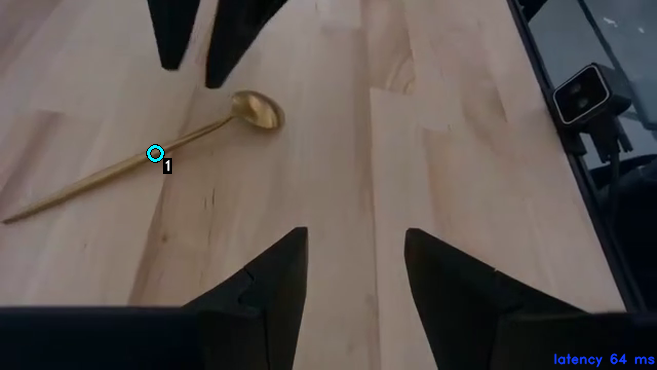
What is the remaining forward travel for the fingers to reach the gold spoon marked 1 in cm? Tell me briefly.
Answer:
Approximately 11 centimetres.
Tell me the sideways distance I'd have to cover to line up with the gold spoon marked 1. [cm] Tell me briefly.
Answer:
Maybe 12 centimetres left.
